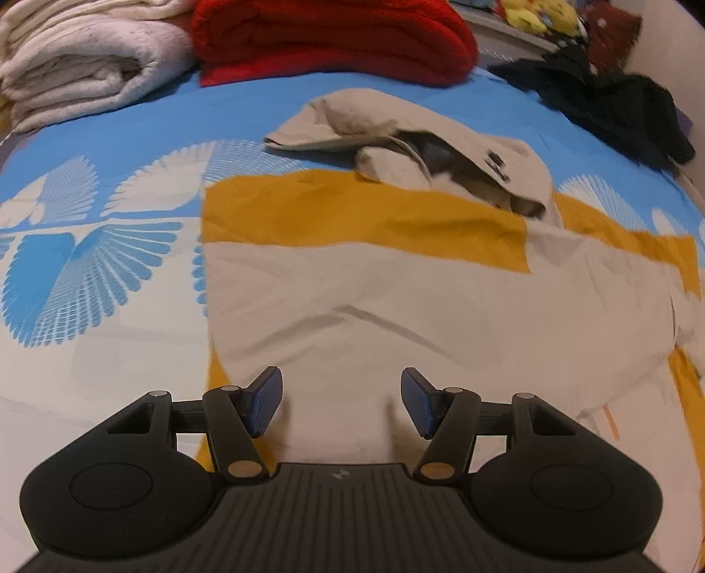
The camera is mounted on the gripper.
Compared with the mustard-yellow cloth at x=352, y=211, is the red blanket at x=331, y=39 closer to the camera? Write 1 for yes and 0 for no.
0

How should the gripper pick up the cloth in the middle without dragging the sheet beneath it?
Pinch only a raised fold of the cloth and lift it slowly straight up.

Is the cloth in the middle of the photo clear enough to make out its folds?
Yes, reasonably clear

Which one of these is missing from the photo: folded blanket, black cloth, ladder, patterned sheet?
Ladder

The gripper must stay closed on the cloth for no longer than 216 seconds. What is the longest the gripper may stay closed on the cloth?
216 seconds

